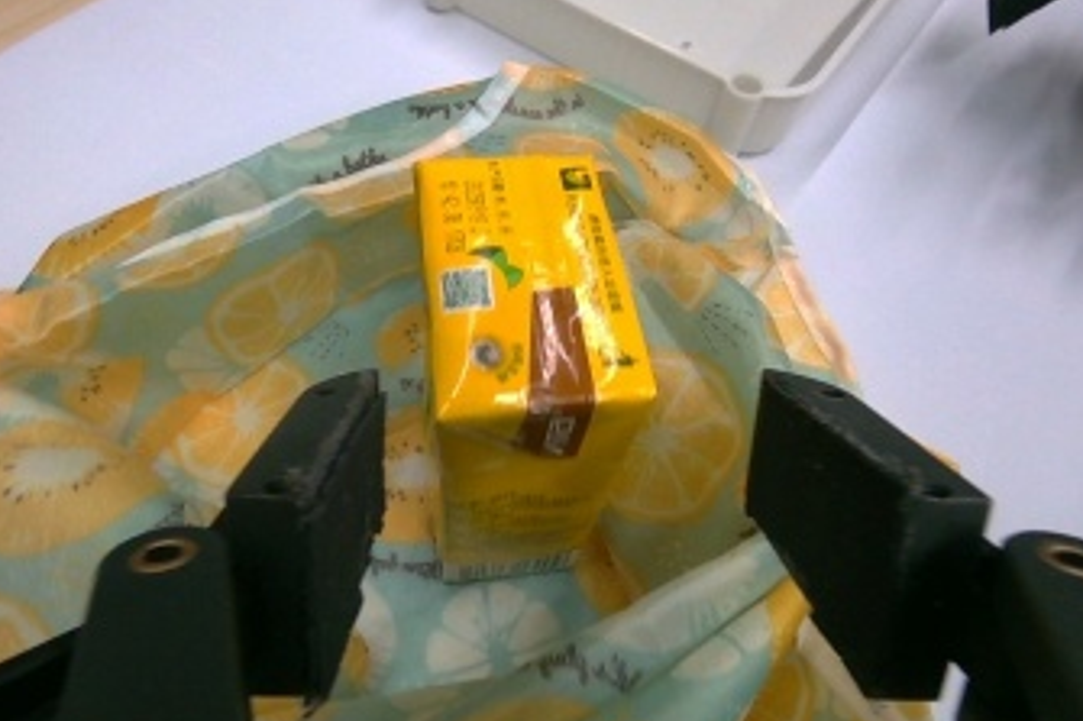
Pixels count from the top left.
Sweeping your eyes across from the right edge, would the lemon-print bag at pixel 53,428 be seen after or before the midpoint?
after

Which half of the picture would contain the part of the white tray at pixel 719,79, left or right, after a flip that keeps the top and bottom edges where they are?
left

